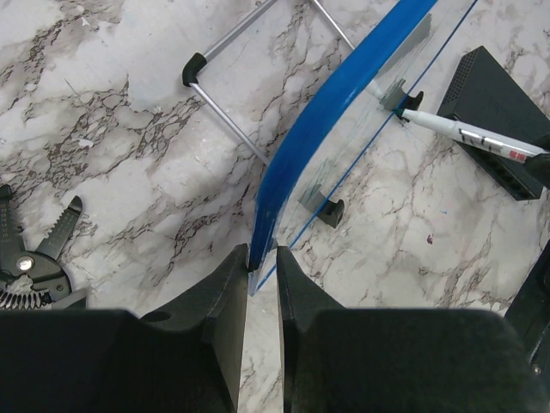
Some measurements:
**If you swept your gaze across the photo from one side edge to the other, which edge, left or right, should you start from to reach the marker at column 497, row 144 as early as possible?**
right

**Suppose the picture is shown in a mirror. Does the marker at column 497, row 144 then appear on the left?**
yes

